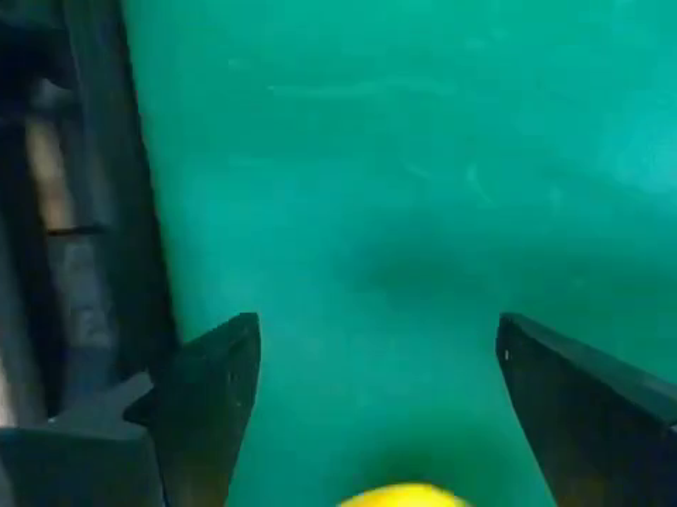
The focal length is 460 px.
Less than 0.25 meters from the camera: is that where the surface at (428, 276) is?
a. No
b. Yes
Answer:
b.
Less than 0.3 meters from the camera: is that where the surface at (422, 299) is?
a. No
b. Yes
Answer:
b.
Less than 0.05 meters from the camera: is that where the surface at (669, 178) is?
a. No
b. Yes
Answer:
a.
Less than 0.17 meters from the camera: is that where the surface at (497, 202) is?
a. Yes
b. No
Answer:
a.
